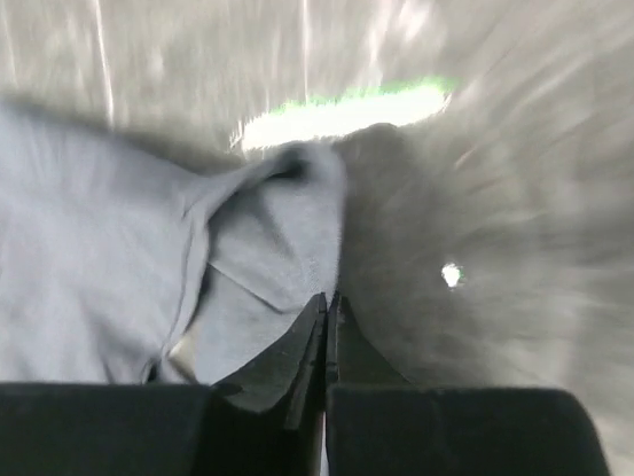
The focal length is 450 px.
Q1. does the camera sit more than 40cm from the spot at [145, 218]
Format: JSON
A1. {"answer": false}

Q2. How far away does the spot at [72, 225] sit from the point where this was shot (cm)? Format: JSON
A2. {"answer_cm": 26.7}

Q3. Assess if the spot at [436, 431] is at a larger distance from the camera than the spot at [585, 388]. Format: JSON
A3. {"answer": false}

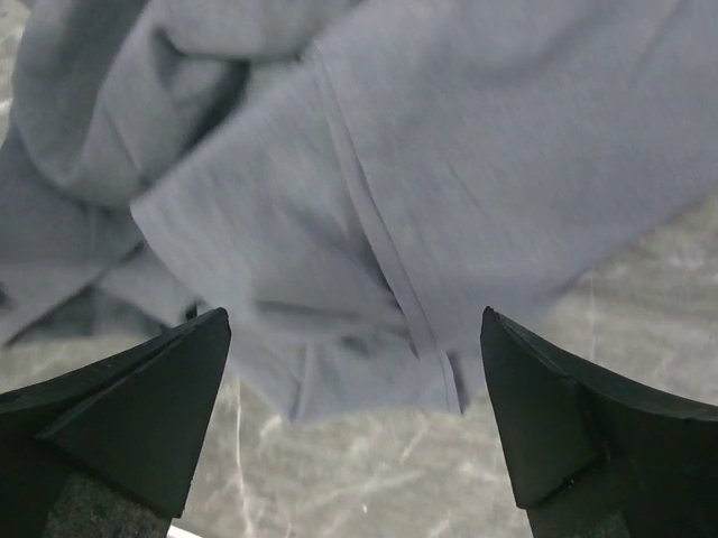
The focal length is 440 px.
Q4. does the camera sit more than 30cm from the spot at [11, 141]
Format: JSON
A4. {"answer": false}

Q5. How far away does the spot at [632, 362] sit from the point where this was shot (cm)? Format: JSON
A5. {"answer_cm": 22.4}

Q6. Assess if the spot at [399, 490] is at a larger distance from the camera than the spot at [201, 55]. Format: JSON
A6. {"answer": true}

